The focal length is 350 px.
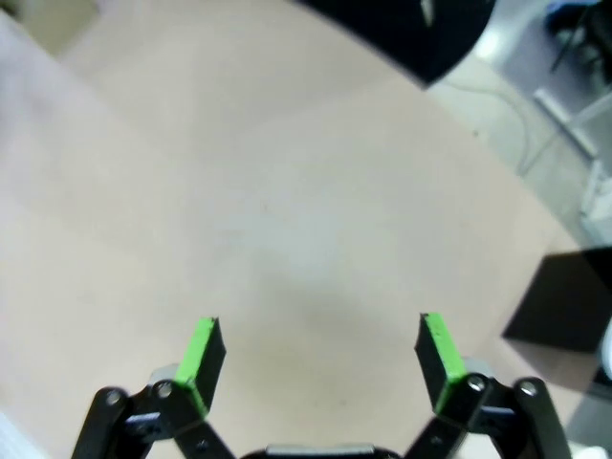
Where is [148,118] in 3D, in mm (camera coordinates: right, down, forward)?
(-162, -123, 320)

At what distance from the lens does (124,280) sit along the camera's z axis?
301 millimetres

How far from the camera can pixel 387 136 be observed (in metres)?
0.341

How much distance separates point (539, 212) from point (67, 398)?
22.60 inches

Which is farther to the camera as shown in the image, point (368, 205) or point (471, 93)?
point (471, 93)

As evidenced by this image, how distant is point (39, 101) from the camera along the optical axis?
310mm

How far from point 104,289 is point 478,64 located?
181.2 cm

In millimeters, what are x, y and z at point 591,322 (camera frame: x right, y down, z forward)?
(237, 71, 213)

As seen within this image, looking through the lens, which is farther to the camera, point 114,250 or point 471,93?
point 471,93

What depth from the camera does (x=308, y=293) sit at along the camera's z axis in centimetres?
31.6

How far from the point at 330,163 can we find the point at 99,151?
0.240 metres

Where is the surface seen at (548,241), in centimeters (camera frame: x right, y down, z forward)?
(29.1, 0.5, 34.8)

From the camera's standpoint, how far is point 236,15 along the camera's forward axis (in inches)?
13.47

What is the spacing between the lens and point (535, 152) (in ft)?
4.633

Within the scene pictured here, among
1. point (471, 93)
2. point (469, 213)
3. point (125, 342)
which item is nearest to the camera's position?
point (125, 342)

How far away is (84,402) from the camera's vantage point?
0.926ft

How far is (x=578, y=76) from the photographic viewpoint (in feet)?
4.990

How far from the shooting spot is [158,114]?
1.054 ft

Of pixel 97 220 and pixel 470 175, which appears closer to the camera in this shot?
pixel 97 220

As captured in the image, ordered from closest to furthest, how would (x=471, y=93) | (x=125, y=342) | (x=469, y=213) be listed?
(x=125, y=342) < (x=469, y=213) < (x=471, y=93)

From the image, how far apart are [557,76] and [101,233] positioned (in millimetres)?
2255

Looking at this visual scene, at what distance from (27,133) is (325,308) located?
39.7 centimetres

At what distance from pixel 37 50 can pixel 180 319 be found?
410 mm
